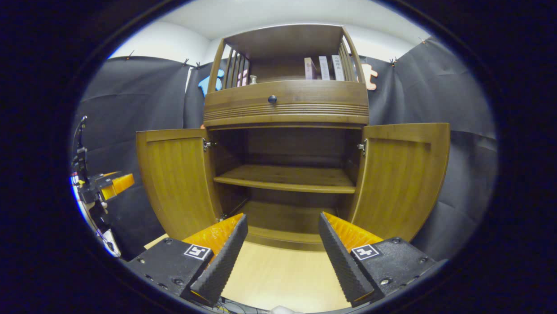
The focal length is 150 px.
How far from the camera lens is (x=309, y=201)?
811mm

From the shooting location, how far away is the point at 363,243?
73 mm

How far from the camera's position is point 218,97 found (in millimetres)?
440

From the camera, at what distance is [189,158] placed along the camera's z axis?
0.403 meters

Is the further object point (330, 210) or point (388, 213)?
point (330, 210)

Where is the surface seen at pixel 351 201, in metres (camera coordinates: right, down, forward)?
(0.251, 0.171, 0.427)

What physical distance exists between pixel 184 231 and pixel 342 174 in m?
0.681

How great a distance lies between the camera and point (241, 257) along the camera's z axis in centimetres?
45.8

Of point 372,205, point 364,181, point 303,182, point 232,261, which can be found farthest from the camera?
point 303,182

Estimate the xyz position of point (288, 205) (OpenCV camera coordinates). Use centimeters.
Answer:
(5.9, 33.6, 83.7)

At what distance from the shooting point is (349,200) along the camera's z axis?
0.462m

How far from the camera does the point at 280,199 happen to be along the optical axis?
851 mm

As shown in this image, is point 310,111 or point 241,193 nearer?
point 310,111

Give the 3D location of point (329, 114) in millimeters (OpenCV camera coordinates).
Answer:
(141, -135, 363)

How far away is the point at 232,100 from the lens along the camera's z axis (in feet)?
1.408

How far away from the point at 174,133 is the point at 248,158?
1.740 feet

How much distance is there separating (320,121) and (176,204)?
1.694 feet

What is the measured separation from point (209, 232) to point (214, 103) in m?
0.485

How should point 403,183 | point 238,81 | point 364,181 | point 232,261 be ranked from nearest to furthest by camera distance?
point 232,261, point 403,183, point 364,181, point 238,81

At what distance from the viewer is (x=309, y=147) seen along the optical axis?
764 mm

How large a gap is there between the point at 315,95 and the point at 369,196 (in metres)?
0.346

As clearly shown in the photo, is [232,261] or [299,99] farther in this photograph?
[299,99]

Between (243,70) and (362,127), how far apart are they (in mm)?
734
